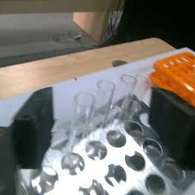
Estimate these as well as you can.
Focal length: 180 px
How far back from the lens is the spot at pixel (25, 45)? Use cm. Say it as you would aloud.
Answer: one hundred sixty centimetres
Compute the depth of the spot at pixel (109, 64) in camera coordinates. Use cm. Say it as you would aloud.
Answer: forty-two centimetres
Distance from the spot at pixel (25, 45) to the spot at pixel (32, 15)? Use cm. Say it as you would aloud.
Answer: seventy centimetres
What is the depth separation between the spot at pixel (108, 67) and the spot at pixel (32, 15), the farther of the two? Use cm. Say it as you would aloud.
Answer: one hundred sixty-seven centimetres
